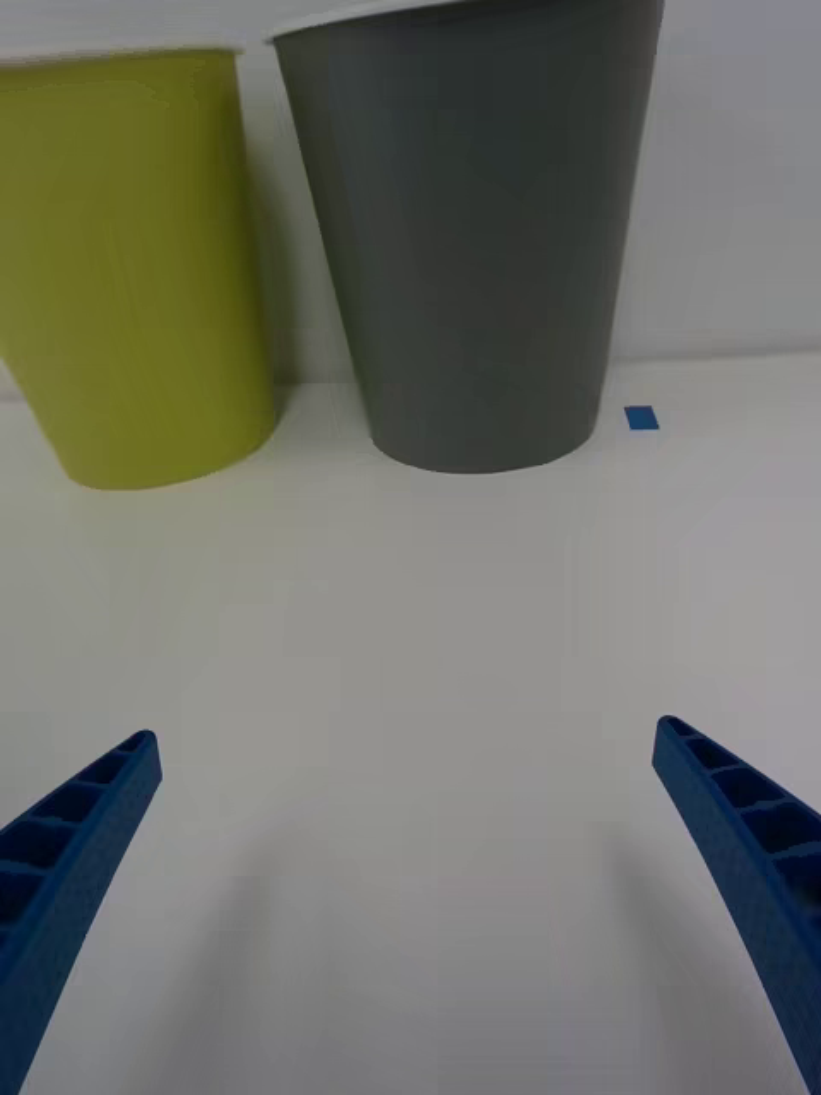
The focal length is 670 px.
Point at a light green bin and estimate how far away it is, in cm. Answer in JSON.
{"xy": [139, 255], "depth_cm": 35.7}
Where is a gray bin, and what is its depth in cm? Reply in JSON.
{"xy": [469, 238], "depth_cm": 32.4}
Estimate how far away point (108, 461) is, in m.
0.43
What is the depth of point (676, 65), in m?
0.42
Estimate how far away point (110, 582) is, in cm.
35.3
